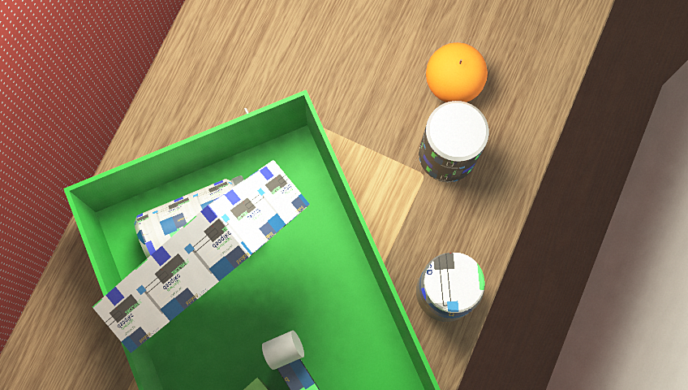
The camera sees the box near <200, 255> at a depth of 87.4 cm.
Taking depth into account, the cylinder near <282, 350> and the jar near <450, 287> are 20.4 cm apart.
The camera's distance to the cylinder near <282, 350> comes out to 100.9 cm.
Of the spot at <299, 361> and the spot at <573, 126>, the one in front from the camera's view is the spot at <299, 361>.
